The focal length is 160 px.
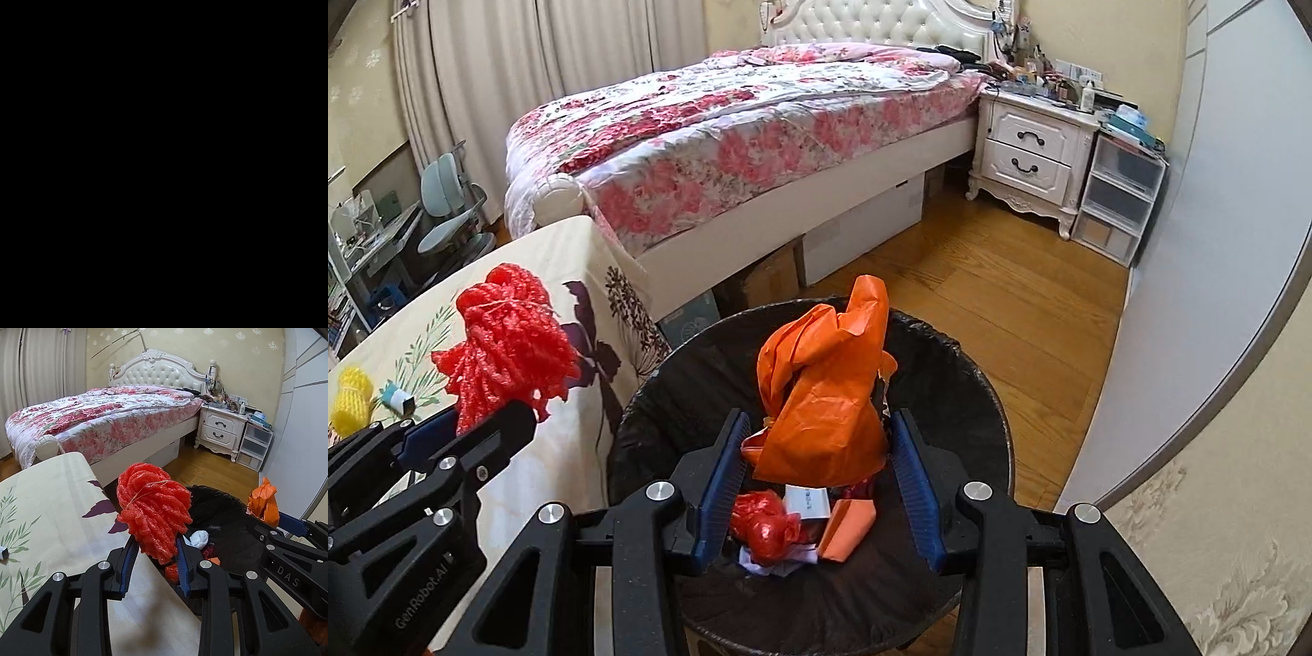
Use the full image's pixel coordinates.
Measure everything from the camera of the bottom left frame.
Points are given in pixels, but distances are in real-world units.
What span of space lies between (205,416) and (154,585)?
5.731ft

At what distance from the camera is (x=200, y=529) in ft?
1.258

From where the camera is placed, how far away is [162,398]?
1.160 m

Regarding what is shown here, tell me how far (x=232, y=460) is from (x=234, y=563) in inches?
63.08

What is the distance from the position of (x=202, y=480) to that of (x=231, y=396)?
4.172ft

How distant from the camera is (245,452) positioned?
155.4cm

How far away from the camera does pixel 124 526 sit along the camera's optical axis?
0.599 feet

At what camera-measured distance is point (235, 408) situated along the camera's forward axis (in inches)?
60.58

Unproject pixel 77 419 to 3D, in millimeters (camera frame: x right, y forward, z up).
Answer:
(-377, 549, 326)

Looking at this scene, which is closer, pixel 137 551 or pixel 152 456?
pixel 137 551

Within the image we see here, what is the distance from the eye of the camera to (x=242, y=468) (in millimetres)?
1599

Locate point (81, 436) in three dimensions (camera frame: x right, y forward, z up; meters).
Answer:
(-0.335, 0.541, 0.233)

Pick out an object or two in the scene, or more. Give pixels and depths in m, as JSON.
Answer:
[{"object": "black-lined trash bin", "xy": [229, 509], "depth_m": 0.341}, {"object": "orange bag", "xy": [263, 502], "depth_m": 0.140}, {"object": "floral tablecloth", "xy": [40, 504], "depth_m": 0.183}]

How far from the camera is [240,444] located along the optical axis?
1550 mm

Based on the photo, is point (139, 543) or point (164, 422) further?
point (164, 422)

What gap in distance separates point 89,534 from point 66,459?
220 mm

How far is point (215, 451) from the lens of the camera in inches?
67.81

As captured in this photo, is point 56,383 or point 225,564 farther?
point 56,383
